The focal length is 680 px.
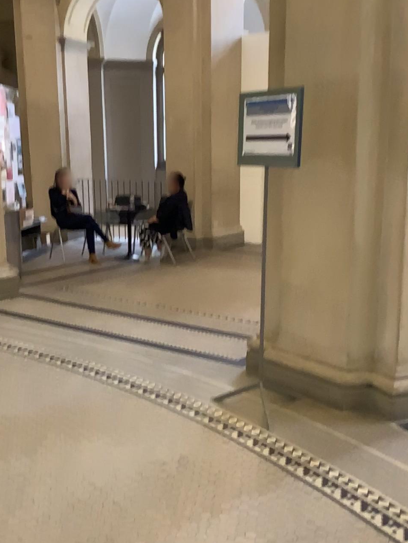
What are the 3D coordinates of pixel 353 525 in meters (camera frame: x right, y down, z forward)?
(0.61, 1.03, 2.76)

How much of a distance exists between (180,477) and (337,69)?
2.36 meters

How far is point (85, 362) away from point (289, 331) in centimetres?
146

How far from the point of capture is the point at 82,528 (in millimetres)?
2701

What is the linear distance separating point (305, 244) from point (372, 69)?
108cm

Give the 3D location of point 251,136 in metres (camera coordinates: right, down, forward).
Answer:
(0.25, -0.71, 3.60)

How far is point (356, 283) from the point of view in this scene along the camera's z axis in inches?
157

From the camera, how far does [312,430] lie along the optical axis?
12.1 feet

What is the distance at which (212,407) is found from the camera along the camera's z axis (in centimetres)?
399

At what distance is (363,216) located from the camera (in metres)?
3.91

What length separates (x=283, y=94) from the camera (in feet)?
11.9

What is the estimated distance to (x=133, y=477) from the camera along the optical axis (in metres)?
3.13

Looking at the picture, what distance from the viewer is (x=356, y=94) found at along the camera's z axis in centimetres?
380

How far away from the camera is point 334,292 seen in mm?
4063

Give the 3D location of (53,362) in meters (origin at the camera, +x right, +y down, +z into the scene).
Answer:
(-1.07, 0.65, 4.77)
